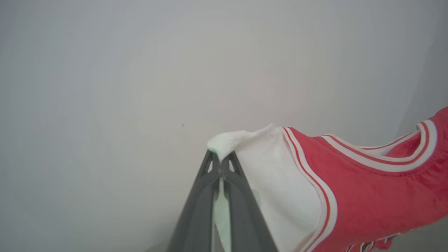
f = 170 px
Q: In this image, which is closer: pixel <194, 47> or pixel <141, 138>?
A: pixel <194, 47>
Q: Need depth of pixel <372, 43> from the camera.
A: 18.1 in
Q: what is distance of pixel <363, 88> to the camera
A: 18.9 in
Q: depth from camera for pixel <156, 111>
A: 17.4 in
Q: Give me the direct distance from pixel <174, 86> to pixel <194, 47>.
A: 4.2 in
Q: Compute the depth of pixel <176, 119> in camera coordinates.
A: 18.0 in
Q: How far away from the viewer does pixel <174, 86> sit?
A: 16.7 in
